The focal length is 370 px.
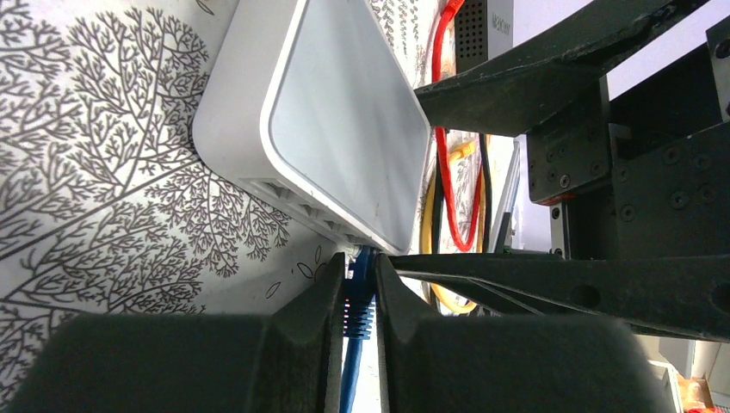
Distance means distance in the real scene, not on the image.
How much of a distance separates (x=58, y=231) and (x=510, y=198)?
2.119 feet

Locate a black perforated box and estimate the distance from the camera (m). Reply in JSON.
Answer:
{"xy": [472, 30], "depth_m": 0.289}

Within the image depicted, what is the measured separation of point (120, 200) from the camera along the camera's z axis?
7.6 centimetres

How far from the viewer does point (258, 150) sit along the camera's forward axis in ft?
0.265

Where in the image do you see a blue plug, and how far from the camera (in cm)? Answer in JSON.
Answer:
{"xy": [360, 292], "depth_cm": 13.7}

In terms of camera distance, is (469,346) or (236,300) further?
(236,300)

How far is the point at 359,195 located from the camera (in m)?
0.118

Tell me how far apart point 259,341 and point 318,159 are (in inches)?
2.53

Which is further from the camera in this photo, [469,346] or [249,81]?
[249,81]

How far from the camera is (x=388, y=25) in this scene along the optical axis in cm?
18.5

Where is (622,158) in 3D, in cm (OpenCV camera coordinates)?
(10.4, -2.1, 14.8)

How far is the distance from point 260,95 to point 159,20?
0.029m

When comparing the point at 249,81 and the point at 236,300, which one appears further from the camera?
the point at 236,300

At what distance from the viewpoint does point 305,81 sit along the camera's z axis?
0.296 feet

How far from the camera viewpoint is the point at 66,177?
0.067 meters

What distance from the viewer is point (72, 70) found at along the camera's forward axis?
6.7 centimetres

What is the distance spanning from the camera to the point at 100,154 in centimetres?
7.2

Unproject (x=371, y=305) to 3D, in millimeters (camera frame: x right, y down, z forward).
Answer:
(2, 36, 139)
